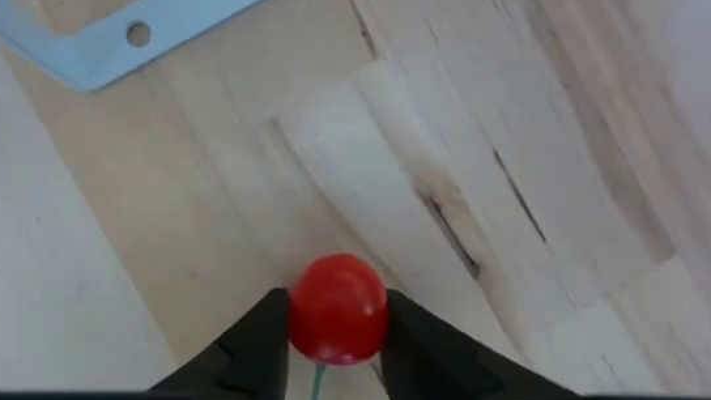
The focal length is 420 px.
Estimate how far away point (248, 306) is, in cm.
11.2
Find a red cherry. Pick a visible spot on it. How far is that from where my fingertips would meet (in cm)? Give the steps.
Where the fingertips would meet: pixel (338, 305), depth ≈ 10.9 cm
Red cherry: pixel (339, 293), depth ≈ 9.1 cm
Forward = object depth - fingertip depth = 9.1 - 10.9 = -1.8 cm
Right of the fingertips ≈ -0.2 cm
Down from the fingertips ≈ -0.6 cm
Distance = √(forward² + right² + down²) = √((-1.8)² + (-0.2)² + (-0.6)²) = 1.9 cm
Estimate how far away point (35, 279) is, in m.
0.111
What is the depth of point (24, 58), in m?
0.111
